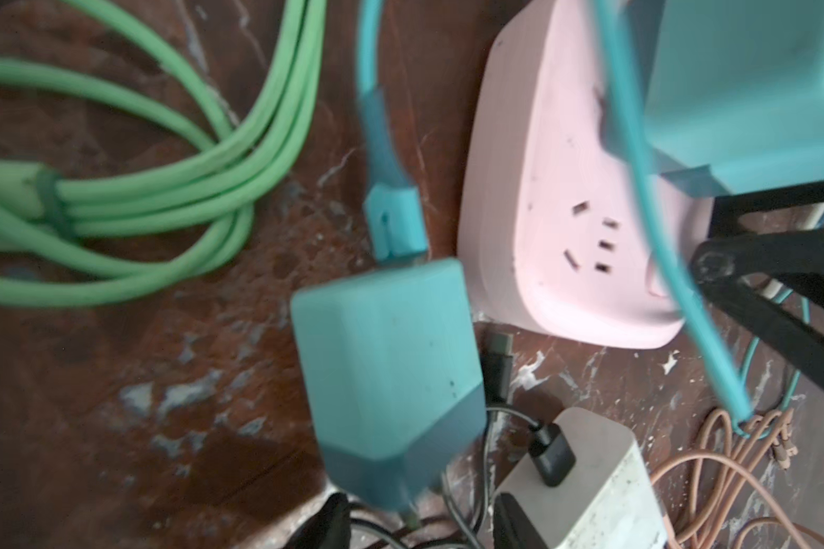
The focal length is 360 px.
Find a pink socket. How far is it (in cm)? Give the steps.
Position in the image: (566, 216)
Edges: (461, 213), (625, 164)
Size in the image = sqrt((625 - 461)**2 + (213 - 164)**2) = 171 px
True size ~ 4.9 cm
Depth = focal length * true size / size in the image = 360 * 4.9 / 171 = 10.3 cm
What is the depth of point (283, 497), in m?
0.099
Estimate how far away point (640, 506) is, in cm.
13.4
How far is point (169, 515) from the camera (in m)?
0.086
